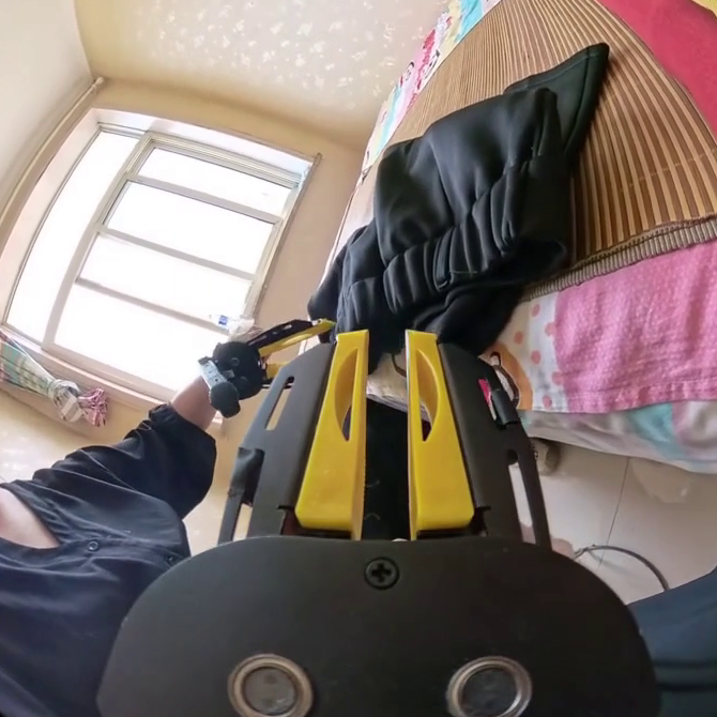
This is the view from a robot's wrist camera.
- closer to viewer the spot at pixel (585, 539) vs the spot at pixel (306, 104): the spot at pixel (585, 539)
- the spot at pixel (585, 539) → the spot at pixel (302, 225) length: 2.15 metres
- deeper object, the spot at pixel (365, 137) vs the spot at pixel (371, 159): the spot at pixel (365, 137)
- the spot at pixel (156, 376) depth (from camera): 1.76 metres
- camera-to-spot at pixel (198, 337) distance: 1.86 metres
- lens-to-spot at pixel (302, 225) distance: 1.92 metres
